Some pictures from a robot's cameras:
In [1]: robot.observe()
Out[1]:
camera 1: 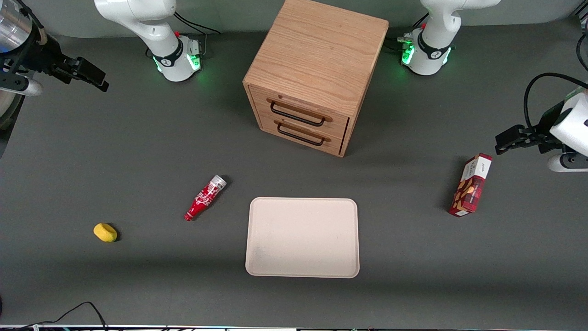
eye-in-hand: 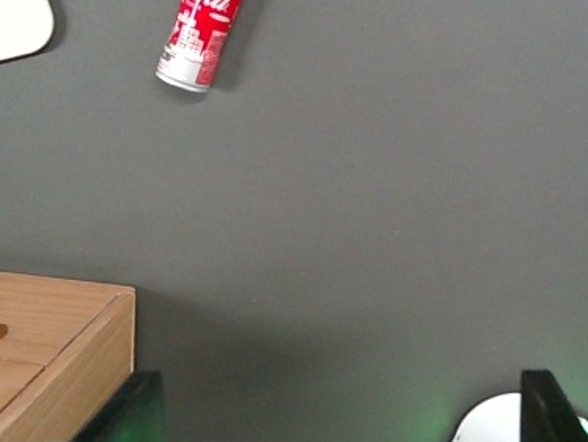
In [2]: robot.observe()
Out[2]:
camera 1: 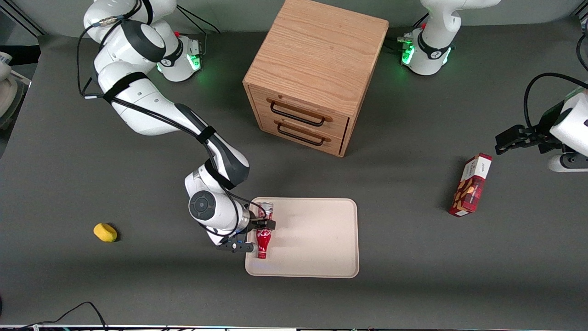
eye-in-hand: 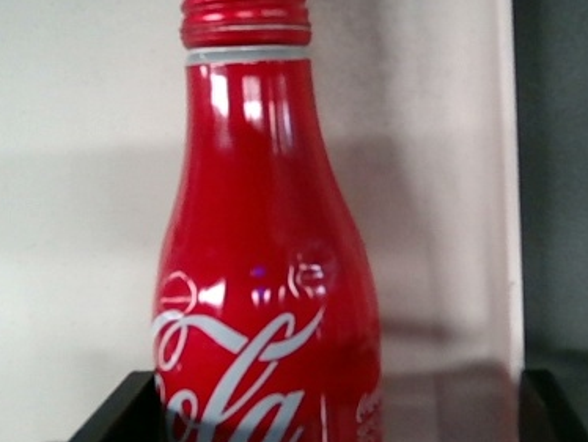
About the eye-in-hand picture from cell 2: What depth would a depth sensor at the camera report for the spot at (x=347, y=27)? I'd say 15 cm.
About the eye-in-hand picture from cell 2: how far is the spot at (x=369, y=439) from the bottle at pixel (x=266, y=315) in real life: That's roughly 4 cm.
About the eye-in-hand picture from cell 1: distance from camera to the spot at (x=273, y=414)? About 76 cm.
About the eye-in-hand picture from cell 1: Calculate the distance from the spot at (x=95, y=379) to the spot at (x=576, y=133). About 55 cm.
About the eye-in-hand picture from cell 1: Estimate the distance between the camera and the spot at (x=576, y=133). Close to 61 cm.
